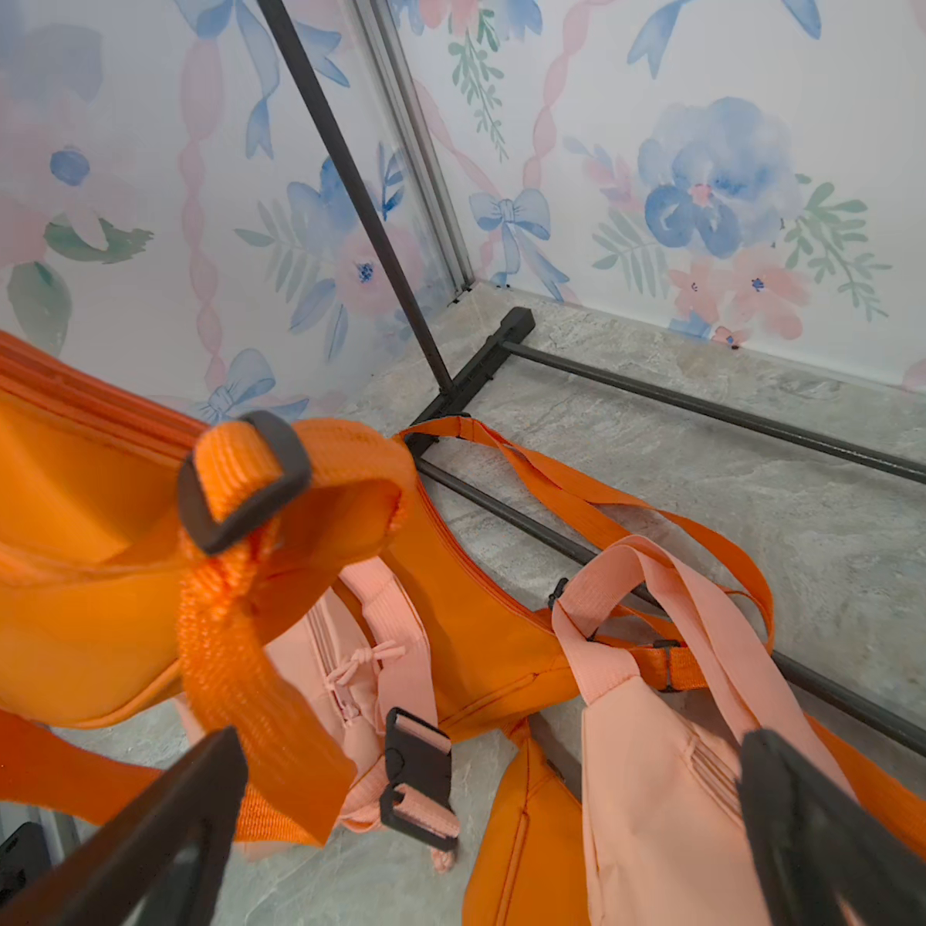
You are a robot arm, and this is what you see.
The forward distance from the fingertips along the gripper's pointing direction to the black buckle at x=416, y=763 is 11.7 centimeters.
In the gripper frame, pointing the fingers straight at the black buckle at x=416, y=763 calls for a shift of 4.5 centimeters to the left and 16.7 centimeters down.
